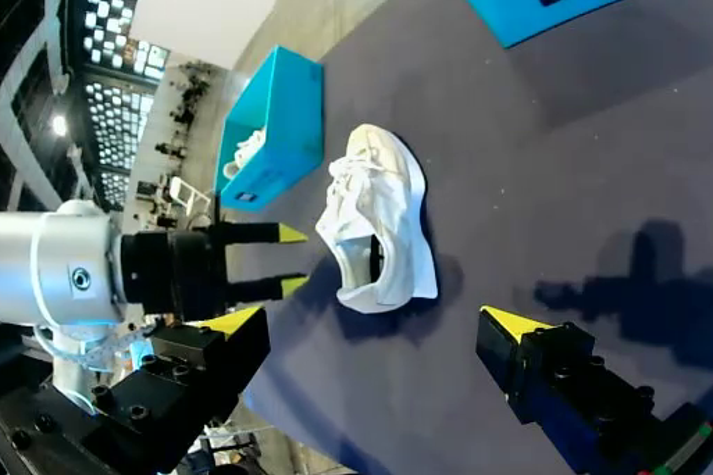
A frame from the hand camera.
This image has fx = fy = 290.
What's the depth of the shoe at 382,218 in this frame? The distance between the lens and the shoe at 382,218 is 0.345 metres.
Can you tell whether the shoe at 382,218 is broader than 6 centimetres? yes
